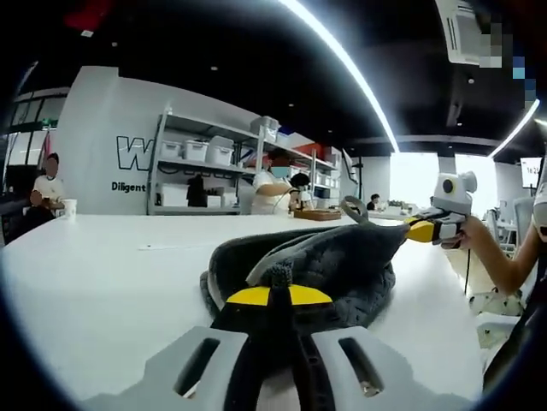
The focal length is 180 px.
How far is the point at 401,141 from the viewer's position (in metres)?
4.259

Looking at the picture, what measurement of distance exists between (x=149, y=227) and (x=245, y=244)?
1.883 ft

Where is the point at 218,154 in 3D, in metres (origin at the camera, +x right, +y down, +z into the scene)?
(-0.775, -0.672, 2.239)

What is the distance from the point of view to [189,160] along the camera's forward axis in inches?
77.16

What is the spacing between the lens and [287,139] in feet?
10.900

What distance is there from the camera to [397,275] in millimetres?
286

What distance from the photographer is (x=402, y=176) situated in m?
4.447

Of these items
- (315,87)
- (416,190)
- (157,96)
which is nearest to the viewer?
(157,96)

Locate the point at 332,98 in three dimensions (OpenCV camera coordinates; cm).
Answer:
(104.3, -203.2, 287.9)

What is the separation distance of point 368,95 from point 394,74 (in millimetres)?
635

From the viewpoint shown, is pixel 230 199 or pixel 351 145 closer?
pixel 230 199

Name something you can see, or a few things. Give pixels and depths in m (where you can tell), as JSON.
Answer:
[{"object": "cup", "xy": [69, 208]}, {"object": "grey towel", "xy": [329, 265]}, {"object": "white table", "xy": [94, 291]}, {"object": "masked person", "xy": [273, 184], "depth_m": 1.579}, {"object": "seated person", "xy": [49, 187]}]

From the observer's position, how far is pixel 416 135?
3.639m

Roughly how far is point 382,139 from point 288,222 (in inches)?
195.31

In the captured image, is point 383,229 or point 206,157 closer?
point 383,229

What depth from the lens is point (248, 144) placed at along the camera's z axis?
3129 mm

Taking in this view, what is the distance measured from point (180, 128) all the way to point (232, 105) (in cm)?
124.8

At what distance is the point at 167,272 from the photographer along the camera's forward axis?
24.7 centimetres
